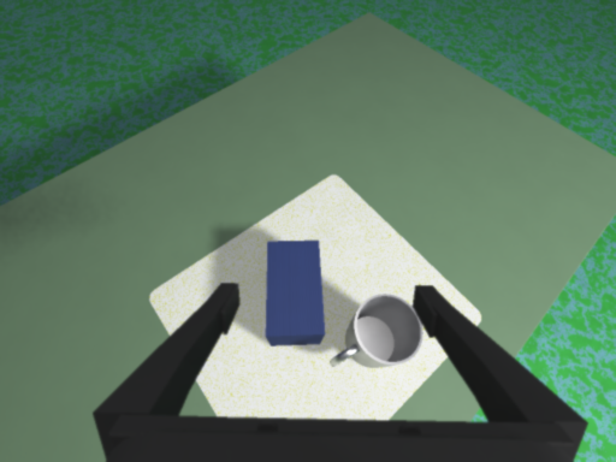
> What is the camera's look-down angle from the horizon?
62°
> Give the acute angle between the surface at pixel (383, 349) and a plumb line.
90°
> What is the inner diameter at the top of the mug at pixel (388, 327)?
7 centimetres
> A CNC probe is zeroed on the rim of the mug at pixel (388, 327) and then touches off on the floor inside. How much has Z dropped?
10 centimetres
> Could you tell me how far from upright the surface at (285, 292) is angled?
90°
